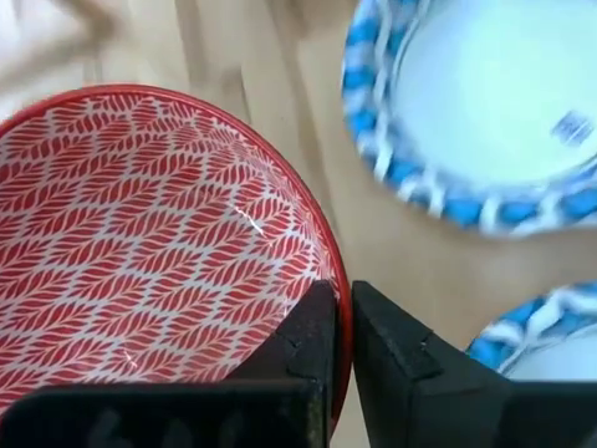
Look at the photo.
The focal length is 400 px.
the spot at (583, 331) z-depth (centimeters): 18
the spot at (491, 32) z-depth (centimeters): 24
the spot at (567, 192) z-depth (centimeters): 19
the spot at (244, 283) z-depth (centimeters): 14
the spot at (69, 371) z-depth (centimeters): 14
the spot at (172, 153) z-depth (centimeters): 13
